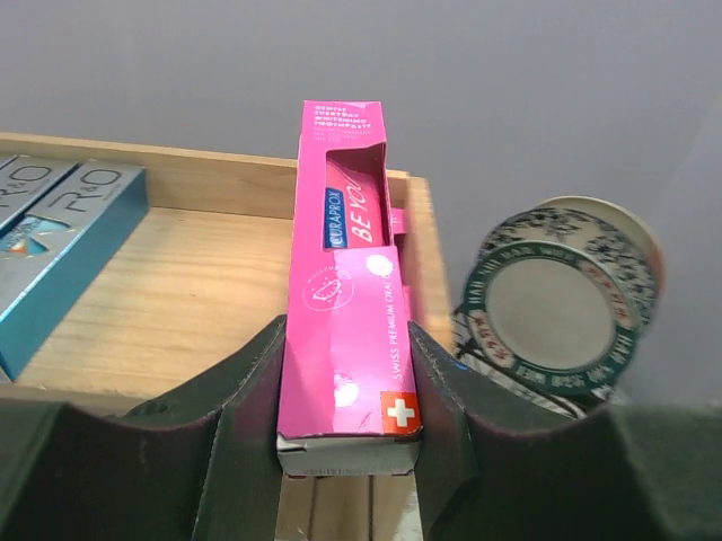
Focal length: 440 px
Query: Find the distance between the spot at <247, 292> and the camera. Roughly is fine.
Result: Estimated at 31 centimeters.
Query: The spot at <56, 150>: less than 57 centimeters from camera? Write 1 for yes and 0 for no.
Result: 1
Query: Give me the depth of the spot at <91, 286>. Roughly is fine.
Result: Estimated at 30 centimeters.
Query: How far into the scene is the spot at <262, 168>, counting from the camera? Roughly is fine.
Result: The spot at <262, 168> sits about 36 centimeters away.
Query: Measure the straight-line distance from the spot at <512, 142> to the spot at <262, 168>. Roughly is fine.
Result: Close to 46 centimeters.
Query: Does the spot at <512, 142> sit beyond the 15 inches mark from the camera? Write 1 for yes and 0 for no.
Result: 1
